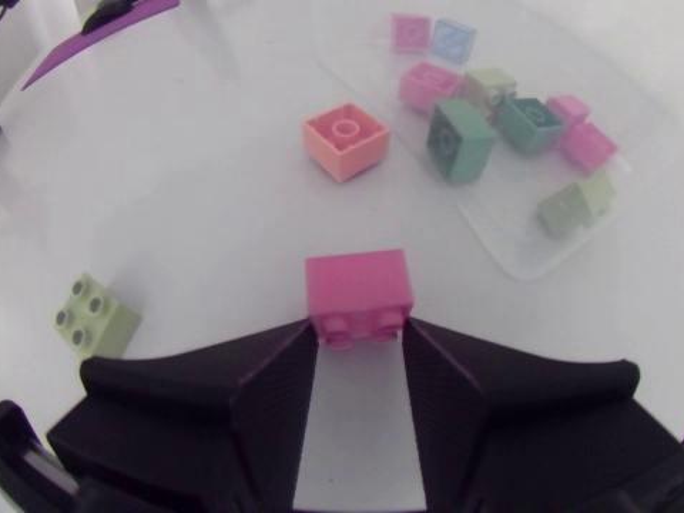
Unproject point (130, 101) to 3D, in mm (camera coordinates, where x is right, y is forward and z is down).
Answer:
(-185, 212, -129)

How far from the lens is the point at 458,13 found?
12.55 inches

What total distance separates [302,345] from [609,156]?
202mm

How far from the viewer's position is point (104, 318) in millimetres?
103

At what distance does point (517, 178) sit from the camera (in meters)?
0.163

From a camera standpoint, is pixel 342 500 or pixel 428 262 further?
pixel 428 262

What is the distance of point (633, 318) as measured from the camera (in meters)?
0.119

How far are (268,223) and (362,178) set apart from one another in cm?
5.2

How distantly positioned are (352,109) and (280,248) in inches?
3.23

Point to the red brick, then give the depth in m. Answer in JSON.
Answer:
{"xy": [346, 150], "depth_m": 0.140}

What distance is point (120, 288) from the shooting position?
0.429 feet

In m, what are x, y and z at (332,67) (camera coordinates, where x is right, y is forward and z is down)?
(-0.009, 0.220, -0.145)

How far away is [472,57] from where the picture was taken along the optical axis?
0.788 feet

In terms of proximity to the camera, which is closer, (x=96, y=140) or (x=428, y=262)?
(x=428, y=262)

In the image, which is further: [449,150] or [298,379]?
[449,150]

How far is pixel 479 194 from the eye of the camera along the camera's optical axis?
157 mm

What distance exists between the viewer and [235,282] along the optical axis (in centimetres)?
13.4

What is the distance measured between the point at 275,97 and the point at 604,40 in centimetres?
50.8
